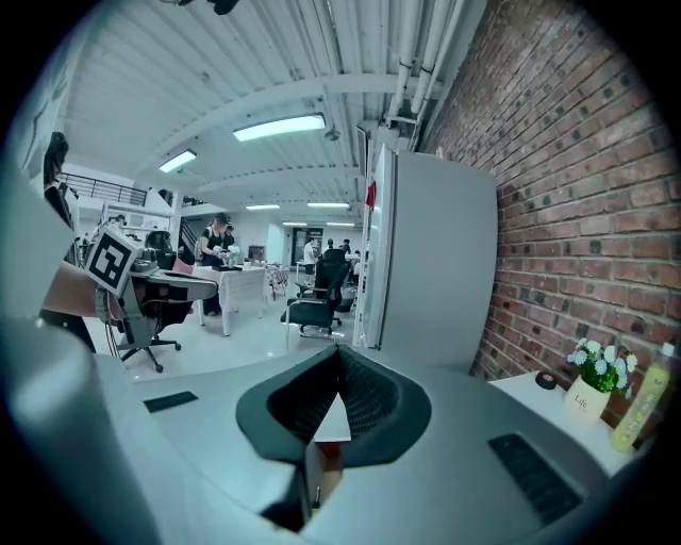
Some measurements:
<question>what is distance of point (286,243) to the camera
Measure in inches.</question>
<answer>165.9 in</answer>
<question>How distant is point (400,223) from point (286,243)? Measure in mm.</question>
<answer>4054 mm</answer>
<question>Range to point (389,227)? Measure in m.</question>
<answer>0.578 m</answer>
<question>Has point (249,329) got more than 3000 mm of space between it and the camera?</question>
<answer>no</answer>
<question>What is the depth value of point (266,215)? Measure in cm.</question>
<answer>409.3 cm</answer>
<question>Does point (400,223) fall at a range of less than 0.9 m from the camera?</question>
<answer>yes</answer>
